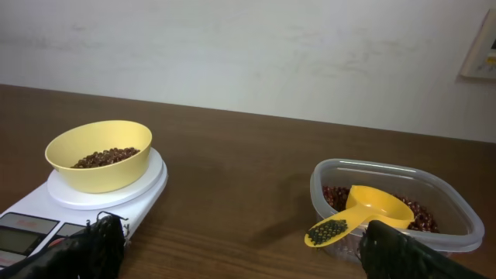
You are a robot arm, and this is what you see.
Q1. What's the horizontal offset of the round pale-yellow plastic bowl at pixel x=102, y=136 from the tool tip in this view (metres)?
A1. 0.211 metres to the left

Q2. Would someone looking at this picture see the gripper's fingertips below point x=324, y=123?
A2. yes

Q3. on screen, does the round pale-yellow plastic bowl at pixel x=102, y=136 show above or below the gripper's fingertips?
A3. above

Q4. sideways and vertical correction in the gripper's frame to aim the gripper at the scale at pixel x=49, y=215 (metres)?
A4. 0.228 metres to the left / 0.129 metres down

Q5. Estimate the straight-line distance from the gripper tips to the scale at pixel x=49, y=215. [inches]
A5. 11.9 inches

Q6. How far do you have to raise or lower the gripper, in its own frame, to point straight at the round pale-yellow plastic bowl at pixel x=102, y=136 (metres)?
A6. 0.076 metres down

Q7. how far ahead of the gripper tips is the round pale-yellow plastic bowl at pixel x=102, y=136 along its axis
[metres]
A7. 0.260 metres

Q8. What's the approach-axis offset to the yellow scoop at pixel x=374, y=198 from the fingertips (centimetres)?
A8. 16.4 centimetres

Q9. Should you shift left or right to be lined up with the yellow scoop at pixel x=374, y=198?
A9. right

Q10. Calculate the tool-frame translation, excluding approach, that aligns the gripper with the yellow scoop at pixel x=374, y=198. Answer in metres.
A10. 0.148 metres to the right / 0.111 metres down

